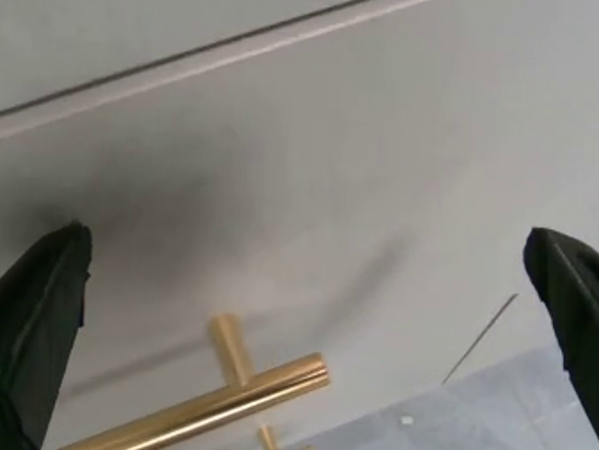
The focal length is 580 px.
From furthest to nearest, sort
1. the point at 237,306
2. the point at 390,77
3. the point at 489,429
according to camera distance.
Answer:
the point at 489,429 → the point at 237,306 → the point at 390,77

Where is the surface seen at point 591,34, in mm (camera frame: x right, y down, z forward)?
(87, -56, 180)

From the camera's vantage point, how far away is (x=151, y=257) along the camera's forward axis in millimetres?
171

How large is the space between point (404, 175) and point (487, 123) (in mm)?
31

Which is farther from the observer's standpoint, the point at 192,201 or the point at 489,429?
the point at 489,429

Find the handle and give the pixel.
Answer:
[182, 425]

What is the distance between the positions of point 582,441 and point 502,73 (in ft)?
1.818

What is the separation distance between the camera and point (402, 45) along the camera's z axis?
15.1 centimetres

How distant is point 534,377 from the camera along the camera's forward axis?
2.106ft

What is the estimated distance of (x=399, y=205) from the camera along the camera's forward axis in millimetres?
206

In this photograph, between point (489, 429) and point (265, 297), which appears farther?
point (489, 429)

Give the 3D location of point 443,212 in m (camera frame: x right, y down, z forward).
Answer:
(0.054, -0.005, 0.223)

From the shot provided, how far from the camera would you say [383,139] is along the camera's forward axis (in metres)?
0.176

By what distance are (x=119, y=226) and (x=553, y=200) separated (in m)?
0.188

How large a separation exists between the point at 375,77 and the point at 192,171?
5.4 centimetres

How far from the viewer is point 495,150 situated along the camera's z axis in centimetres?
20.6

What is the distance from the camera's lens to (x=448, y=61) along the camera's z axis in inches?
6.42

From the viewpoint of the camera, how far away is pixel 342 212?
7.70 inches
